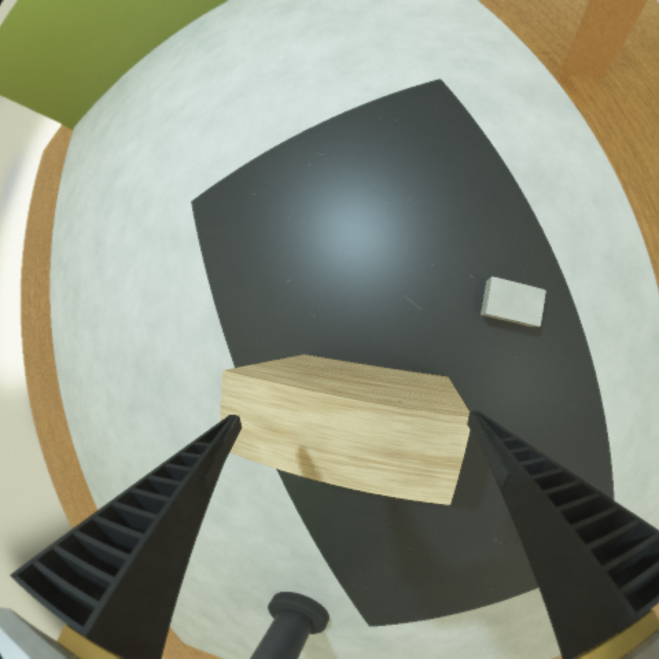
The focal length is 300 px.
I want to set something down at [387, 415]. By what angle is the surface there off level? ~0°
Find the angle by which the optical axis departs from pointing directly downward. ~17°
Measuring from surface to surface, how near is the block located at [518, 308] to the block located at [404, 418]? ~6.4 centimeters
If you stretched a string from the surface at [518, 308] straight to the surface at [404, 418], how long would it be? ~15.8 centimeters
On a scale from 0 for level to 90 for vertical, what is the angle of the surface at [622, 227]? ~0°
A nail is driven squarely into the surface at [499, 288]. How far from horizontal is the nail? ~89°
